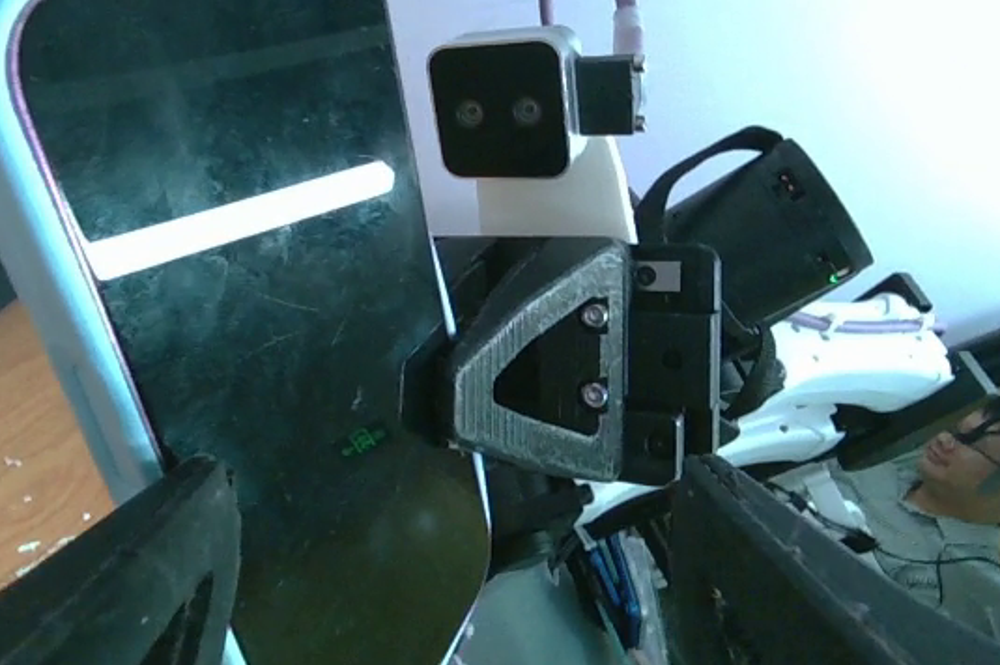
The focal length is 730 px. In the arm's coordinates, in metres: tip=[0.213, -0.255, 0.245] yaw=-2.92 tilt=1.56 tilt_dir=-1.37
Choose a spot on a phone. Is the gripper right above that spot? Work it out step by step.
Phone: at (172, 105)
Spot straight below the gripper: (252, 593)
Offset right in the picture ≈ -0.060 m
Offset up in the picture ≈ 0.018 m
Picture right, in the arm's axes = (cos(yaw), sin(yaw)) = (cos(-2.92), sin(-2.92)) = (-0.976, -0.220)
Picture up, in the arm's axes = (-sin(yaw), cos(yaw)) = (0.220, -0.976)
Move = offset right · picture right + offset up · picture up = -0.060 · (-0.976, -0.220) + 0.018 · (0.220, -0.976) = (0.063, -0.004) m
Target = tip + move = (0.213, -0.255) + (0.063, -0.004) = (0.276, -0.259) m
Length of the move = √(0.063² + (-0.004)²) = 0.063 m
Lined up (within 0.02 m)? 0.063 ≥ 0.02, so no
